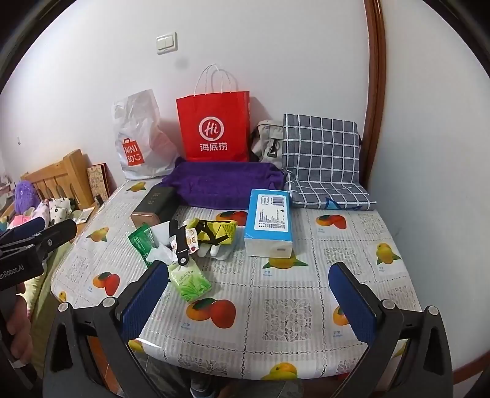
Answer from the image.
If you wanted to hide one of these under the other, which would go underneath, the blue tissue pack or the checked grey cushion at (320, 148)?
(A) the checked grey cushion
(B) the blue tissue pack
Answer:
(B) the blue tissue pack
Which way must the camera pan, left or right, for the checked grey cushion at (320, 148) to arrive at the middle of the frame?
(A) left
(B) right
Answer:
(B) right
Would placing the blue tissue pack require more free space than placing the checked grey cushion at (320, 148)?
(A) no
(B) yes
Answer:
(A) no
